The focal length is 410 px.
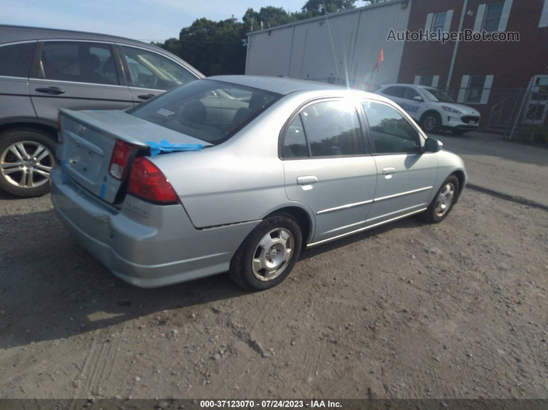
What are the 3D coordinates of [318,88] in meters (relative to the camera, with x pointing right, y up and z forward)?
(0.39, 1.03, 3.63)

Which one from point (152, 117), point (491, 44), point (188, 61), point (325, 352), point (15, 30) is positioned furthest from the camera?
point (188, 61)

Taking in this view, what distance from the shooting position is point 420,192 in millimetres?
4695

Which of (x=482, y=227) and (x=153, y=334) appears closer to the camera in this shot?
(x=153, y=334)

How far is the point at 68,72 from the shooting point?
186 inches

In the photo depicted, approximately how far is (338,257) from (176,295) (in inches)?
66.0

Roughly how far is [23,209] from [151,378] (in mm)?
2939

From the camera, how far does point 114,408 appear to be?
2141 millimetres

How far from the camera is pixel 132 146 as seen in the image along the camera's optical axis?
2.54 meters

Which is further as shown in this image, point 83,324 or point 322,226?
point 322,226

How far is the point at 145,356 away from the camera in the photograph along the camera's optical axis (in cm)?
252

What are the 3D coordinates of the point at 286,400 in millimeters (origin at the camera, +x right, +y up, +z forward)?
(69, -1106, 2314)

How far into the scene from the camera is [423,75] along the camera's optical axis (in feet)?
78.1

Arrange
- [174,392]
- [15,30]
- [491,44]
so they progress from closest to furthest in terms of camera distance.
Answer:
[174,392], [15,30], [491,44]

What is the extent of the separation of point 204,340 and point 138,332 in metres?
0.45

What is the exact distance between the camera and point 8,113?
167 inches

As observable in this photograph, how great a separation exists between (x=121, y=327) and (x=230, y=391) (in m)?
0.93

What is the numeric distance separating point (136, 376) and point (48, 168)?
124 inches

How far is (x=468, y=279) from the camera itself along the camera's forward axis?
391cm

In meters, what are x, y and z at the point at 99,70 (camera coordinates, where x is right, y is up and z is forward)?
(-2.10, 1.62, 4.94)

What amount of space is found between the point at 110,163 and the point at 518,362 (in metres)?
3.11

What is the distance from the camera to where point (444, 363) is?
9.04ft

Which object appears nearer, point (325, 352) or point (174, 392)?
point (174, 392)
